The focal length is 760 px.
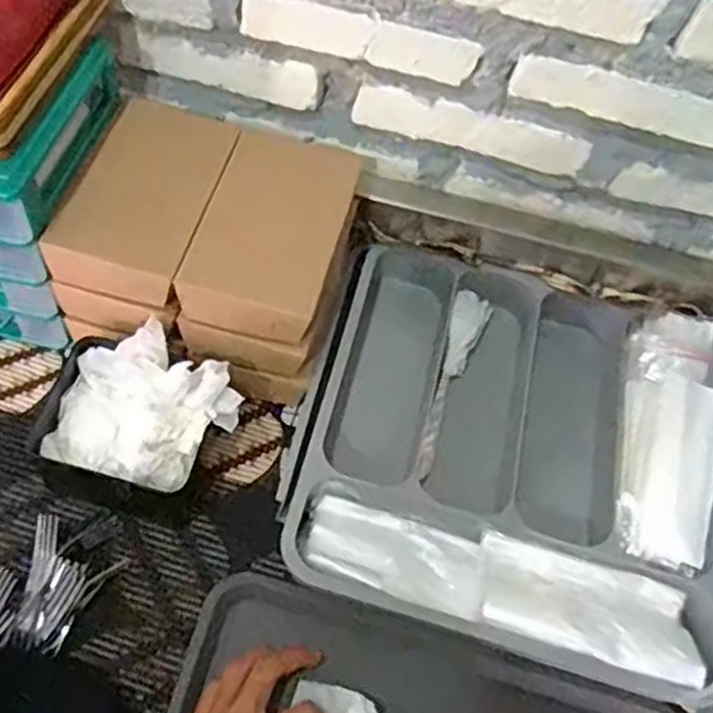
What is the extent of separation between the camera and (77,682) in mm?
531

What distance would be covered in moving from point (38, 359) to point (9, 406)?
56 millimetres

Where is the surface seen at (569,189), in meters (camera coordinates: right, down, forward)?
(0.182, -0.146, 0.697)

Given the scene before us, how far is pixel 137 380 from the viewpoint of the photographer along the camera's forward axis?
594mm

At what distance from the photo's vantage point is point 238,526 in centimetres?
61.8

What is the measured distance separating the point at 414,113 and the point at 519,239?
0.161 metres

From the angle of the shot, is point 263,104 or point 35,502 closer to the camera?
point 35,502

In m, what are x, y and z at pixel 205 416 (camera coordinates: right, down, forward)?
(-0.118, 0.046, 0.580)

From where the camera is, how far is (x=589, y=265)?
73.7cm

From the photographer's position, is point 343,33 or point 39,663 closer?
point 39,663

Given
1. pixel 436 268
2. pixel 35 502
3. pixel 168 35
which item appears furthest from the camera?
pixel 436 268

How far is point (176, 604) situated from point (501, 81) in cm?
48.4

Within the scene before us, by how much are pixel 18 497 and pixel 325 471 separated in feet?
0.824

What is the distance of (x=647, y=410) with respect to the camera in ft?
2.149

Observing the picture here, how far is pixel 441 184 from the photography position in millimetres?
722

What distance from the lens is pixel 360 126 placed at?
0.687m

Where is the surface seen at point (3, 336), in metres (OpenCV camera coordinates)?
(-0.326, -0.018, 0.666)

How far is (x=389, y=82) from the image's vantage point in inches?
25.39

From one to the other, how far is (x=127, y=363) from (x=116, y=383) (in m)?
0.018

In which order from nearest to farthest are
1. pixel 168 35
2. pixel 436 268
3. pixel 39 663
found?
pixel 39 663
pixel 168 35
pixel 436 268

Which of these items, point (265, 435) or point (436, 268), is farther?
point (436, 268)

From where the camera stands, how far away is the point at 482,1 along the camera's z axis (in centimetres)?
57.5

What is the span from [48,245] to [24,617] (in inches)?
11.01
